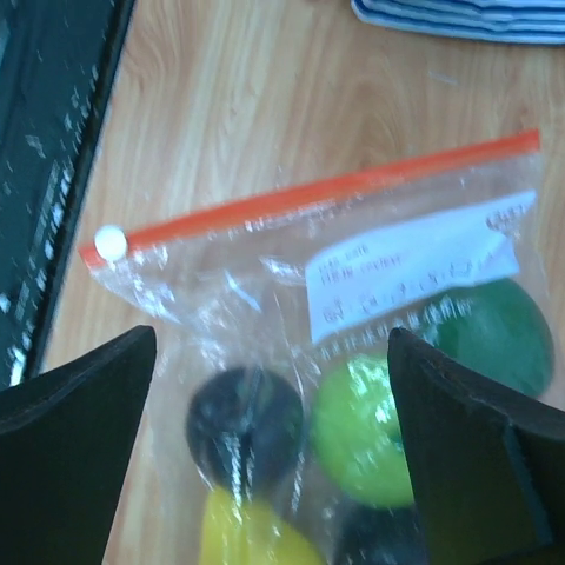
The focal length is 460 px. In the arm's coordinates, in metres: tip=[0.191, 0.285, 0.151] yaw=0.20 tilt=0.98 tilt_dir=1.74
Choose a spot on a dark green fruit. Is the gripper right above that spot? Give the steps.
Dark green fruit: pixel (244, 420)
Spot straight below the gripper: (267, 335)
Gap right in the picture ≈ -0.011 m
Gap up in the picture ≈ -0.042 m
Picture right, in the arm's axes = (cos(yaw), sin(yaw)) = (cos(0.20), sin(0.20)) = (0.980, 0.199)
Picture up, in the arm's axes = (-sin(yaw), cos(yaw)) = (-0.199, 0.980)
Move = gap right × picture right + gap up × picture up = -0.011 × (0.980, 0.199) + (-0.042) × (-0.199, 0.980) = (-0.002, -0.043) m
Target = tip + move = (0.191, 0.285) + (-0.002, -0.043) = (0.189, 0.242) m
Length of the move = √((-0.002)² + (-0.043)²) = 0.043 m
Lined up (within 0.02 m)? 0.043 ≥ 0.02, so no
